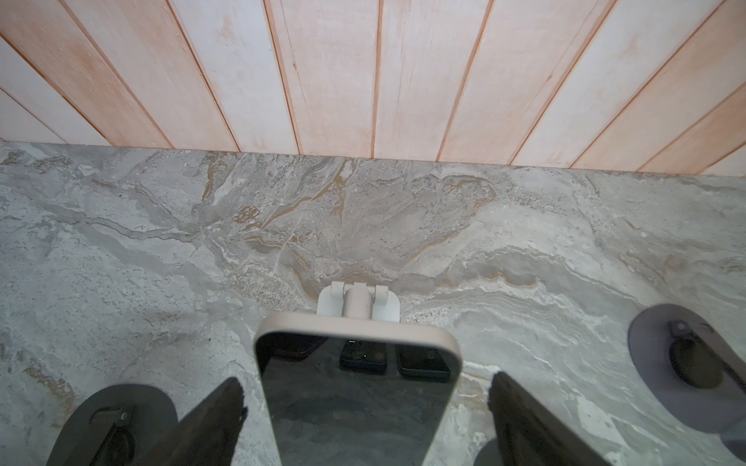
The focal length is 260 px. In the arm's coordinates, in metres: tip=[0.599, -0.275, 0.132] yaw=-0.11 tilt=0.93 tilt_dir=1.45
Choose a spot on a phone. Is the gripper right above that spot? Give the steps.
Phone: at (363, 355)
Where the gripper would land: (363, 392)
Gap right in the picture ≈ 0.000 m
Gap up in the picture ≈ 0.010 m
Picture right, in the arm's axes = (cos(yaw), sin(yaw)) = (cos(-0.11), sin(-0.11)) = (0.994, -0.110)
Picture up, in the arm's axes = (-sin(yaw), cos(yaw)) = (0.110, 0.994)
Move = gap right × picture right + gap up × picture up = 0.000 × (0.994, -0.110) + 0.010 × (0.110, 0.994) = (0.001, 0.010) m
Target = tip + move = (0.599, -0.275) + (0.001, 0.010) = (0.600, -0.265) m
Length of the move = √(0.001² + 0.010²) = 0.010 m
Lined up (within 0.02 m)? 0.010 < 0.02, so yes
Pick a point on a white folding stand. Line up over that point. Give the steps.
White folding stand: at (382, 303)
Where the gripper would land: (363, 392)
Gap right in the picture ≈ 0.017 m
Gap up in the picture ≈ 0.056 m
Picture right, in the arm's axes = (cos(yaw), sin(yaw)) = (cos(-0.11), sin(-0.11)) = (0.994, -0.110)
Picture up, in the arm's axes = (-sin(yaw), cos(yaw)) = (0.110, 0.994)
Move = gap right × picture right + gap up × picture up = 0.017 × (0.994, -0.110) + 0.056 × (0.110, 0.994) = (0.023, 0.054) m
Target = tip + move = (0.599, -0.275) + (0.023, 0.054) = (0.622, -0.221) m
Length of the move = √(0.023² + 0.054²) = 0.059 m
Already lined up (within 0.02 m)? 0.059 ≥ 0.02, so no
